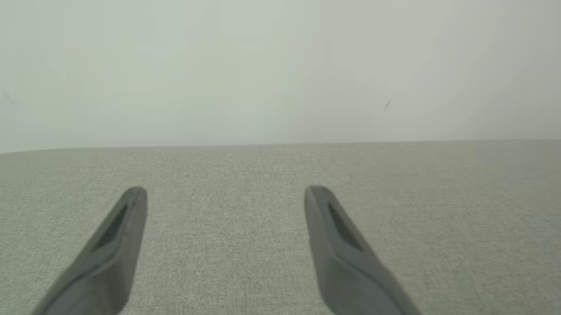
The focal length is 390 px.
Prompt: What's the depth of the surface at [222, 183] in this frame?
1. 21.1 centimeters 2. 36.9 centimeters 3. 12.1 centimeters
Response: 2

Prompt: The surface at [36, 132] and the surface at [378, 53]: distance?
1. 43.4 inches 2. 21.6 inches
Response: 2

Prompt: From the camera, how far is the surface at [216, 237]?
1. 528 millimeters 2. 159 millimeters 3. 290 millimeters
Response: 3

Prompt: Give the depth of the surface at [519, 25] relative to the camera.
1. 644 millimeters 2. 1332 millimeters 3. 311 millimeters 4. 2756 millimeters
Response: 1

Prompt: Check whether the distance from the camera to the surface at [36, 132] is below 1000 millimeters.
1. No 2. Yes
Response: 2

